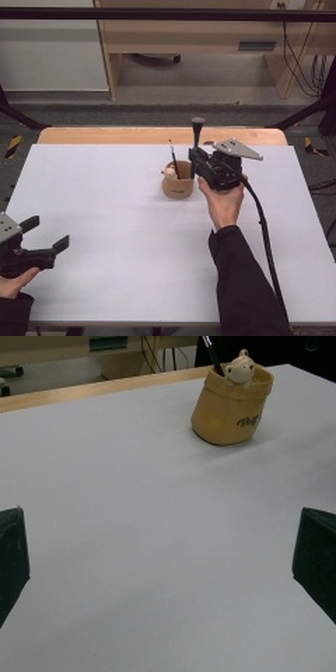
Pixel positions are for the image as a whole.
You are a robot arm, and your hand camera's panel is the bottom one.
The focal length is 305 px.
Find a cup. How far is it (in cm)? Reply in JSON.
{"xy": [233, 406], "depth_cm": 34.1}
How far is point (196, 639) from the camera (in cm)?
19.4
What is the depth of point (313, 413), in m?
0.47
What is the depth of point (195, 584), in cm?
22.5
